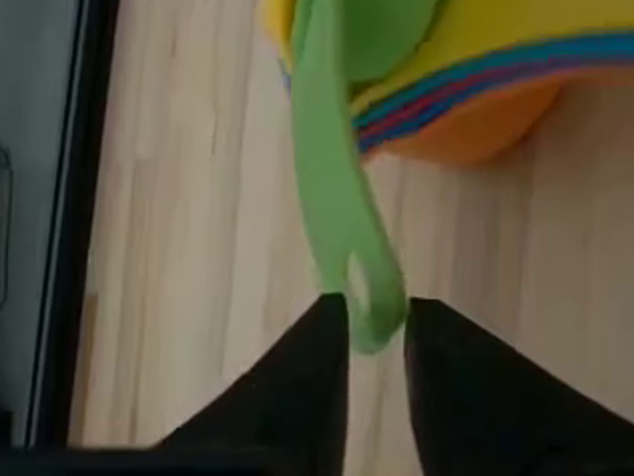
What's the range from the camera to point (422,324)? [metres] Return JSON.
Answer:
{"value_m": 0.093}
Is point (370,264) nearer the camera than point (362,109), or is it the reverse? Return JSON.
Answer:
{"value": "point (370,264)"}
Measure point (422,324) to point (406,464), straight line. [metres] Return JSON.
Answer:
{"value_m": 0.155}
